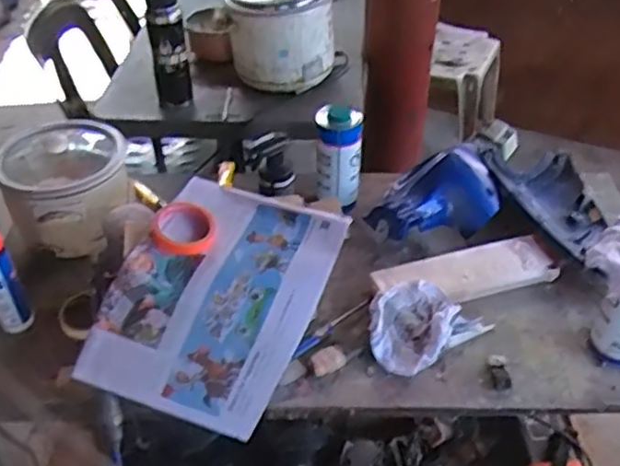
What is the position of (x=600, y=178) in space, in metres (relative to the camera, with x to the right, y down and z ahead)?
(0.606, -0.114, 1.383)

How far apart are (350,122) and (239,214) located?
0.297 metres

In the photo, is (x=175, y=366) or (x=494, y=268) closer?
(x=175, y=366)

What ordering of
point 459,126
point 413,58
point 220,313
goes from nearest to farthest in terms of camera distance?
point 220,313 < point 413,58 < point 459,126

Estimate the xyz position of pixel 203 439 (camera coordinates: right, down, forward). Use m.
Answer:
(-0.203, 0.393, 1.293)

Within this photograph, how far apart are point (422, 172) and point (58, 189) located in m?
0.655

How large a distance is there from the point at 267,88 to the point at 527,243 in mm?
653

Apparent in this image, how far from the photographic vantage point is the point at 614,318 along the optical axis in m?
1.009

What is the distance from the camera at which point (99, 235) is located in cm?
116.1

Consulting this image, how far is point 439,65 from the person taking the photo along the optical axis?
2.329 metres

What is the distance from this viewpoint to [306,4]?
1422 millimetres

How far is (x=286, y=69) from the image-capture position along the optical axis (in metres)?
1.435

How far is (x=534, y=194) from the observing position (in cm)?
134.2

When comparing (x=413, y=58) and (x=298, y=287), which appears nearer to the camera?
(x=298, y=287)

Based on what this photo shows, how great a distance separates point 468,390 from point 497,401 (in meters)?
0.045

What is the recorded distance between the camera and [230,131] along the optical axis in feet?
4.742

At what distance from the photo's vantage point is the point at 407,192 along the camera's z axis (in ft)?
4.188

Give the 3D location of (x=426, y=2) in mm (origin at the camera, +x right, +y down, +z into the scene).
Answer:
(273, -543, 1564)

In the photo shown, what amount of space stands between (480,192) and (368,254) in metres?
0.249

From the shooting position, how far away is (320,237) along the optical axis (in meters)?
1.002

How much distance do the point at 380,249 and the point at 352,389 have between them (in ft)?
1.020

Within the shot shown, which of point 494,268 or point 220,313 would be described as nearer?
point 220,313

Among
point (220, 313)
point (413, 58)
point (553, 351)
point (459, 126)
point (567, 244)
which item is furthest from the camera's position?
point (459, 126)
